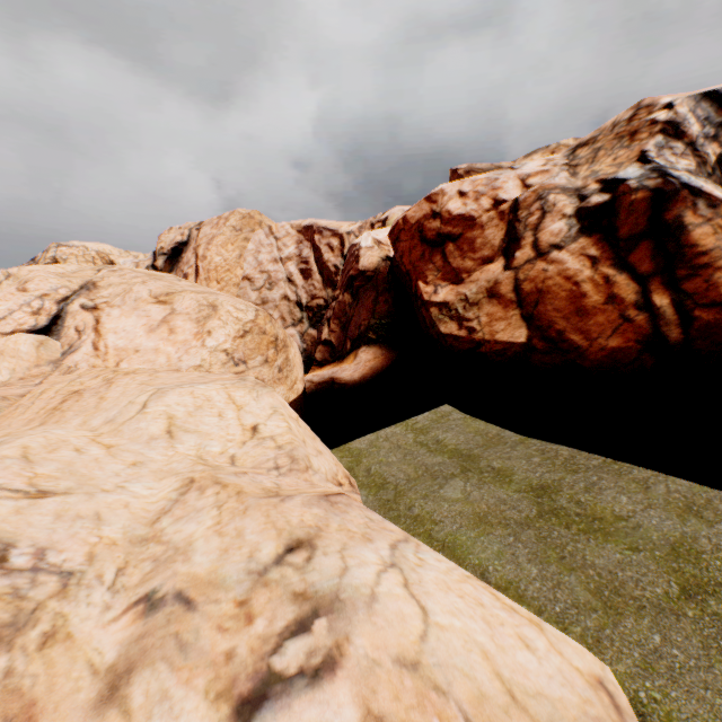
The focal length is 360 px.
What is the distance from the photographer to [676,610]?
6113 millimetres

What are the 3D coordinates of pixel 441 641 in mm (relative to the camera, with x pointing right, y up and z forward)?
(1069, -3716, 4785)

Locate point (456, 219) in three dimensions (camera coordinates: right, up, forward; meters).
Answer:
(6.73, 9.99, 25.47)

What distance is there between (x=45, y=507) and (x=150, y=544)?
212 centimetres

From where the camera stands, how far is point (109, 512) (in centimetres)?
656

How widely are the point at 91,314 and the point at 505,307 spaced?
975 inches

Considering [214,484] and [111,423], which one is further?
[111,423]

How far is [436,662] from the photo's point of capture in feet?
14.7

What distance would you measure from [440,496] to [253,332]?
48.2 feet

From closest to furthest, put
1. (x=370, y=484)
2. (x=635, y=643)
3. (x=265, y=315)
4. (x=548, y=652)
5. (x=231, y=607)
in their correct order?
(x=231, y=607) → (x=548, y=652) → (x=635, y=643) → (x=370, y=484) → (x=265, y=315)

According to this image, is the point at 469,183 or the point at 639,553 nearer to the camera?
the point at 639,553

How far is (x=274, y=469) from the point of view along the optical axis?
9.74 metres

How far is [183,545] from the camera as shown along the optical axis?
19.0ft

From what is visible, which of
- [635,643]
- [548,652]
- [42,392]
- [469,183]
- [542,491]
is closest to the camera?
[548,652]

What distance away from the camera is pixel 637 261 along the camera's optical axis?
760 inches

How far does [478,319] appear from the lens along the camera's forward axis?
2319cm

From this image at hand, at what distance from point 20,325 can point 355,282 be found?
2362 cm

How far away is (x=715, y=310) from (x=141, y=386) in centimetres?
2593

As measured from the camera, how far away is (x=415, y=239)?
1077 inches

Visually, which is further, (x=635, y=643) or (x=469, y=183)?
(x=469, y=183)

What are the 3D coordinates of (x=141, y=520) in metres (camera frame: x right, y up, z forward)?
(-3.99, -2.90, 6.56)

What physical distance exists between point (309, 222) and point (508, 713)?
5822 centimetres

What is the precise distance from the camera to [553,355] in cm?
2180
